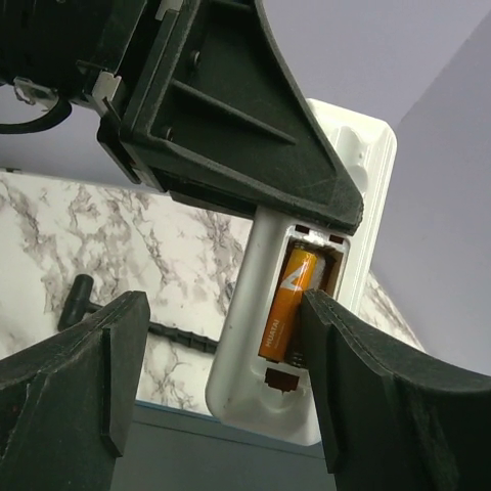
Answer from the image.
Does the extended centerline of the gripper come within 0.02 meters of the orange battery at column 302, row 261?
no
